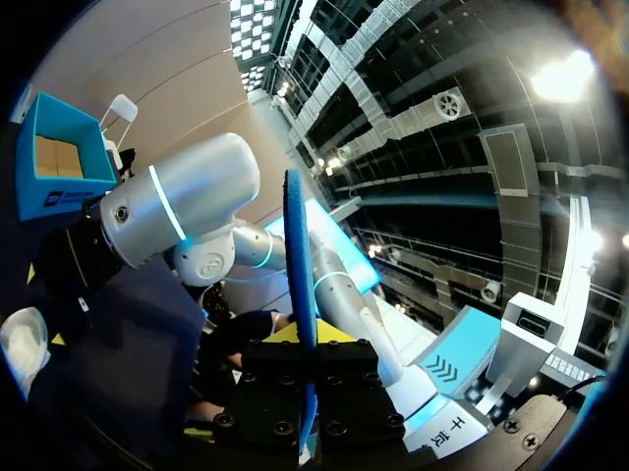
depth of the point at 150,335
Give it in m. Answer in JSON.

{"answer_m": 0.437}

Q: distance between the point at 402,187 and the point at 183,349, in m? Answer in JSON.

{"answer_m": 7.185}

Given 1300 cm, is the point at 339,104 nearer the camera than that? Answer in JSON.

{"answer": true}

